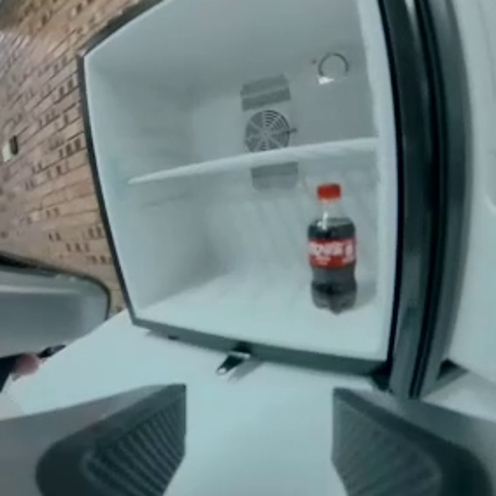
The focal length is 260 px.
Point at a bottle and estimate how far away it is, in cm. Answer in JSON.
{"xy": [332, 237], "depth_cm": 29.8}
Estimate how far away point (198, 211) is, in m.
0.530
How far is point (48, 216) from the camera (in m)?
1.149
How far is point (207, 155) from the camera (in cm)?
48.9
